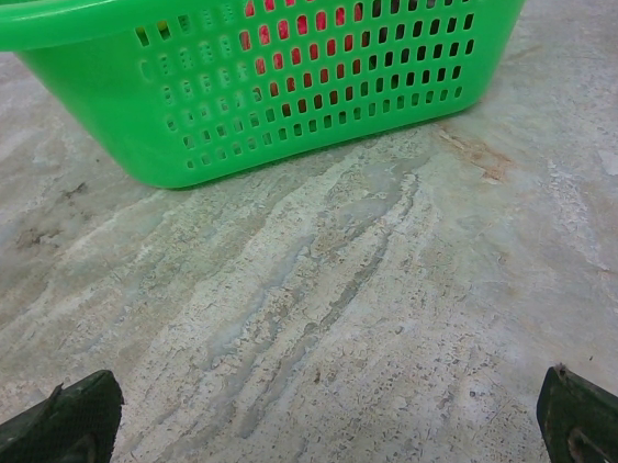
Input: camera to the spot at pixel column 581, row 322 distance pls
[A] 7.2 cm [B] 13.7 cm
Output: B
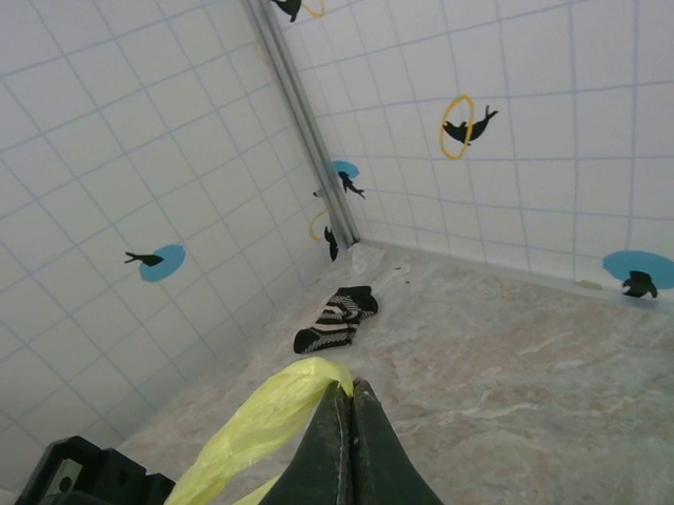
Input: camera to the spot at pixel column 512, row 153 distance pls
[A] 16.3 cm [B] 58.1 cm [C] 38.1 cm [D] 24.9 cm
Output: B
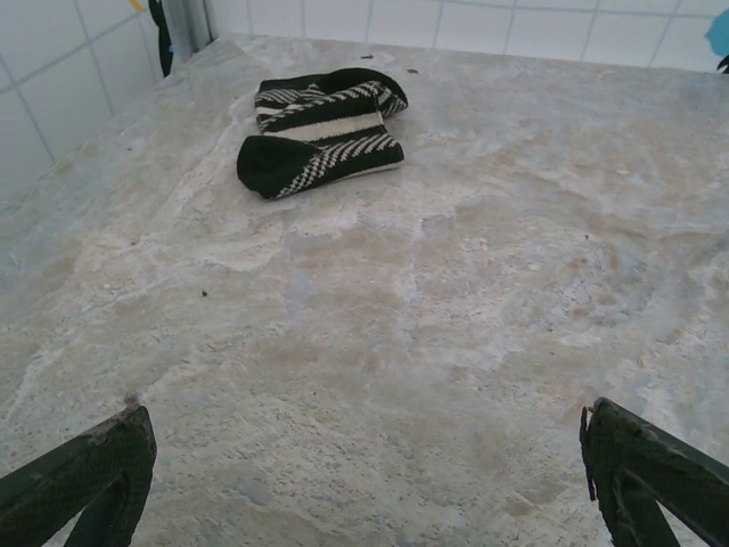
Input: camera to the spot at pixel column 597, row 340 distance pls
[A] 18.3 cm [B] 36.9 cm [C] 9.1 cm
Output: A
